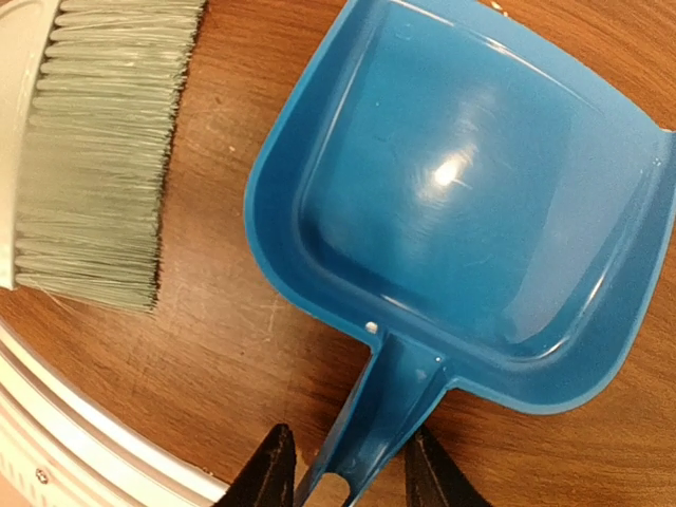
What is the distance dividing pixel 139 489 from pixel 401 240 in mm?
158

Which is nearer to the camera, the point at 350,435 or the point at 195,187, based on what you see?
the point at 350,435

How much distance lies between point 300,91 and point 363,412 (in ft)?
0.284

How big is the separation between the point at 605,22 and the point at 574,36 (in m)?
0.021

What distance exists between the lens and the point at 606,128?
92 mm

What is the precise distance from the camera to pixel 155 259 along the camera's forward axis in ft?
0.372

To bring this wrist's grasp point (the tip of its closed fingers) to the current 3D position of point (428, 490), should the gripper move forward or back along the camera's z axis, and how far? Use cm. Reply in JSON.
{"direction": "back", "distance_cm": 1.7}

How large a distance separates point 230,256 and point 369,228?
4.5 cm

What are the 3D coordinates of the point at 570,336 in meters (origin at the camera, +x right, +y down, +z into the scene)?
(0.071, 0.026, 0.094)

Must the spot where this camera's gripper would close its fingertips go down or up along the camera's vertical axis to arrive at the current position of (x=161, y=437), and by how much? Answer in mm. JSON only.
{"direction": "down", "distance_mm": 20}

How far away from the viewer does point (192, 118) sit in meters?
0.110

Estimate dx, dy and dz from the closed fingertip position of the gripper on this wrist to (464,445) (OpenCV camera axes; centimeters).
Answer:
(4.0, 1.1, 1.3)

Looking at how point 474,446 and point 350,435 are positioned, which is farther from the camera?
point 474,446

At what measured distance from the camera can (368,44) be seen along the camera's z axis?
0.099 m

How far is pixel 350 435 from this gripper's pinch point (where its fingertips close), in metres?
0.011

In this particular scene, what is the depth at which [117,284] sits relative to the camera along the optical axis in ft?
0.379

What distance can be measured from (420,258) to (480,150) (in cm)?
3.7

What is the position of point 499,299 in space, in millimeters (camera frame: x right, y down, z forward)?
(46, 14, 98)

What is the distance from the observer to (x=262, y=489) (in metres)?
0.066

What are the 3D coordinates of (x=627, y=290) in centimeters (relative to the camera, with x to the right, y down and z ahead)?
(8.7, 1.2, 8.5)

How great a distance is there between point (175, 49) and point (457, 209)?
4.55 inches

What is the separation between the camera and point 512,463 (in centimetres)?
10.4

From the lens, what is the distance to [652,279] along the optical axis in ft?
0.257

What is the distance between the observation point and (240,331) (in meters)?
0.111
